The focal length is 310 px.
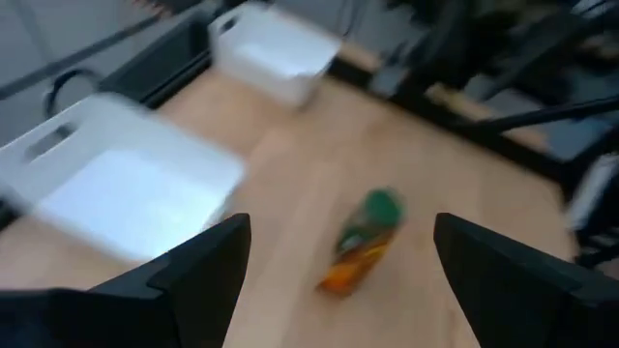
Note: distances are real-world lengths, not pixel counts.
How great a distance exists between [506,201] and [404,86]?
301 millimetres

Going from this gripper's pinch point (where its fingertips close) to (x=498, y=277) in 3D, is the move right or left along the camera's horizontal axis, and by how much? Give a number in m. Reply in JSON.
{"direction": "right", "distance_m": 0.034}

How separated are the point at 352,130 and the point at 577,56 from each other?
1.193 ft

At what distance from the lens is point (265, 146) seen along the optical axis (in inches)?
19.09

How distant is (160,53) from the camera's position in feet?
1.761

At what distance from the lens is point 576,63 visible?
237 mm

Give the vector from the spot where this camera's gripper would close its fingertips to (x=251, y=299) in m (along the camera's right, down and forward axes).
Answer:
(-0.075, 0.113, 0.229)

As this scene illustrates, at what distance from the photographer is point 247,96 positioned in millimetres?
546

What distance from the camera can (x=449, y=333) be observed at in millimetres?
379

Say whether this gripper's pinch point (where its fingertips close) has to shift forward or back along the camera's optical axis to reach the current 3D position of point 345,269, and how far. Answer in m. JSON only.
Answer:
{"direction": "forward", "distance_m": 0.219}

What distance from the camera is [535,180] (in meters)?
0.646

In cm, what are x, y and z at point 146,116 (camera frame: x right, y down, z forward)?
(-18.7, -6.9, 35.2)

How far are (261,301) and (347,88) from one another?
0.467 meters

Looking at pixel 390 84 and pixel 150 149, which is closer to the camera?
pixel 150 149

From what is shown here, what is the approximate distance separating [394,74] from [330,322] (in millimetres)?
558

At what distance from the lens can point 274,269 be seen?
1.204ft

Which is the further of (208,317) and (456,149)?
(456,149)

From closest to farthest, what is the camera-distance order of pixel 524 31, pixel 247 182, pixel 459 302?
pixel 459 302
pixel 524 31
pixel 247 182

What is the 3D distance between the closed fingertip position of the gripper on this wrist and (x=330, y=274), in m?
0.254

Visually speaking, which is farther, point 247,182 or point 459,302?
point 247,182

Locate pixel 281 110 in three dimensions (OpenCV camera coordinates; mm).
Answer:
(-53, -117, 549)

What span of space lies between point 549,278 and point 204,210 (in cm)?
36.9

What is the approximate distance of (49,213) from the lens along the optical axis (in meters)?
0.322

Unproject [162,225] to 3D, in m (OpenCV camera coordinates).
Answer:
(-0.170, 0.055, 0.356)

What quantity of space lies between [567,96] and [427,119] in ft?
1.494

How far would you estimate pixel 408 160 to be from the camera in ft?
1.847

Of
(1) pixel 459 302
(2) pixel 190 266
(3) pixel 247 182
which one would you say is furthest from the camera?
(3) pixel 247 182
